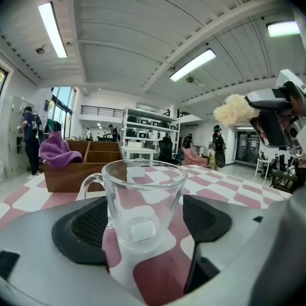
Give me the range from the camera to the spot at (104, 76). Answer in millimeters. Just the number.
2009

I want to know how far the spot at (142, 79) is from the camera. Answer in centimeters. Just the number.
234

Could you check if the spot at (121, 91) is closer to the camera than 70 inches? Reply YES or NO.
NO

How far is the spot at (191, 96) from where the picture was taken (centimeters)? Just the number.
314

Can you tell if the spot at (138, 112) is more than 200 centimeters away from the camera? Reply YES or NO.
YES

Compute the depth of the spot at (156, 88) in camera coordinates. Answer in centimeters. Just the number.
281

